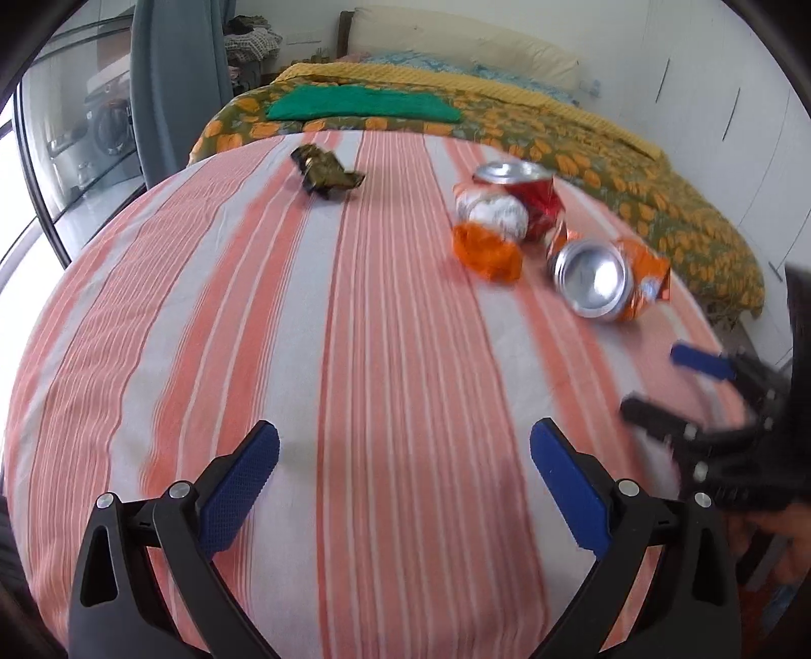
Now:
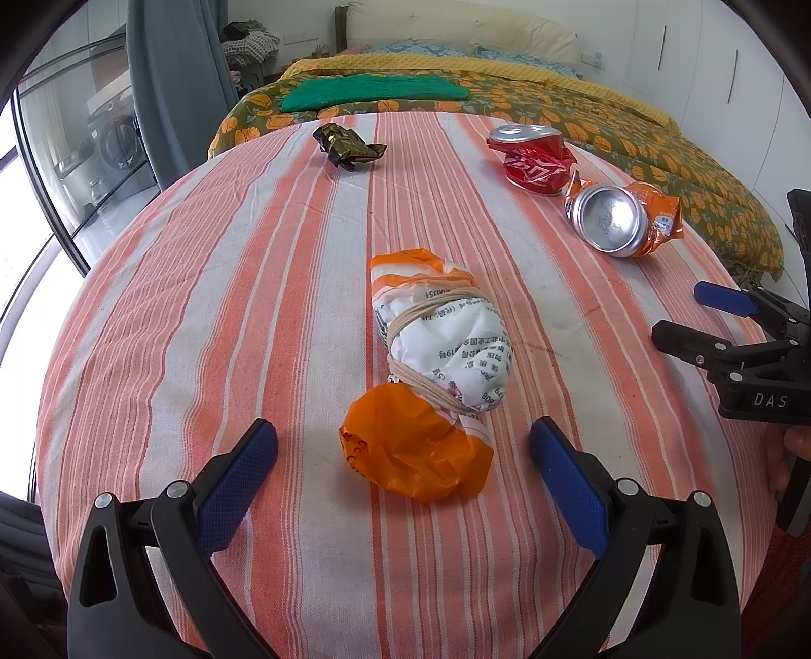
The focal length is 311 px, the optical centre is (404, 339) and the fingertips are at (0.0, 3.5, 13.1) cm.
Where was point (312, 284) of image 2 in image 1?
[269, 337]
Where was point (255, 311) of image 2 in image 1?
[211, 358]
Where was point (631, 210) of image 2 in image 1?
[617, 272]
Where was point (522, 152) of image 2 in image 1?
[508, 193]
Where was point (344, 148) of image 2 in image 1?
[319, 175]
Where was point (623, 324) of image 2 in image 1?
[592, 395]
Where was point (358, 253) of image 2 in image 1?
[320, 304]
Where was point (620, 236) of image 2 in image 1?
[602, 299]
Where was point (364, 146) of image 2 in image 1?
[342, 174]
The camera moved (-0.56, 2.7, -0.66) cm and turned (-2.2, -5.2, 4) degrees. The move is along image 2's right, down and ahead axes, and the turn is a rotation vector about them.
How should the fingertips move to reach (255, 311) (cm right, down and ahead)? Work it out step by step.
Same point in image 1: (211, 358)
Lens distortion: too large to triangulate
Estimated depth ≈ 14.7 cm
Right of the camera ≈ -7.7 cm
Down from the camera ≈ -1.4 cm
From the fingertips = (right, down, depth) - fingertips = (-7.7, -1.4, 14.7) - (0.0, 3.5, 13.1) = (-7.7, -4.9, 1.6) cm
Is that point where the fingertips would close? no
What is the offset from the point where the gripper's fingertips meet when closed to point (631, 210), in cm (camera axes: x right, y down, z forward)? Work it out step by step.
Same point in image 1: (617, 272)
Lens distortion: too large to triangulate
Estimated depth ≈ 15.3 cm
Right of the camera ≈ 15.2 cm
Down from the camera ≈ -8.6 cm
From the fingertips = (right, down, depth) - fingertips = (15.2, -8.6, 15.3) - (0.0, 3.5, 13.1) = (15.2, -12.1, 2.2) cm
Is that point where the fingertips would close? no
